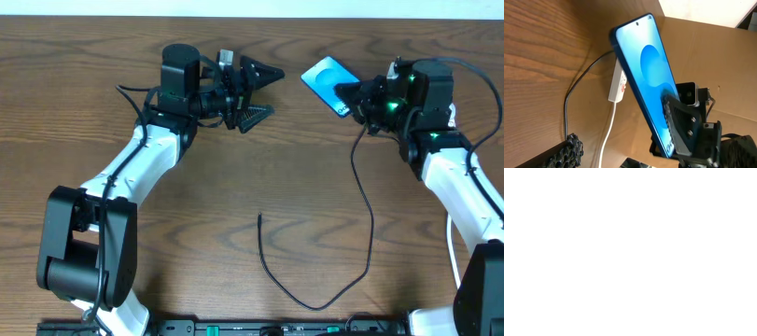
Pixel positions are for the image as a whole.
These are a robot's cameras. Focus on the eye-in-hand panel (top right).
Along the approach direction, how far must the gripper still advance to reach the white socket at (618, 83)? 35.8cm
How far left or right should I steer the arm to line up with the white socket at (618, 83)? left: 10.6cm
